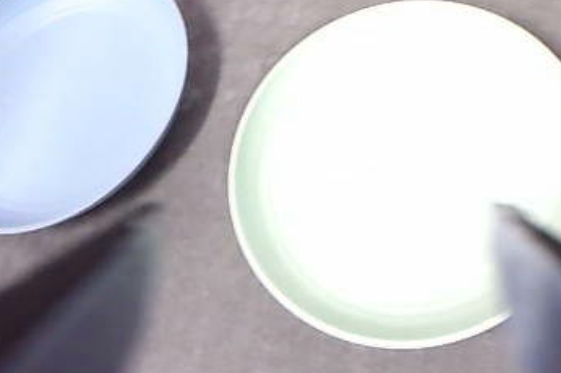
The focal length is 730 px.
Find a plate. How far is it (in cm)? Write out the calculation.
Pixel: (414, 114)
Endpoints: (284, 303), (534, 37)
Size in pixels = sqrt((534 - 284)**2 + (303 - 37)**2) = 365 px
Physical size ~ 19.8 cm
Distance from the camera = focal length * physical size / size in pixels = 730 * 19.8 / 365 = 39.6 cm
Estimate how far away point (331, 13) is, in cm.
48.4
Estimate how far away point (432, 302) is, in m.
0.379
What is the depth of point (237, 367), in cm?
38.9
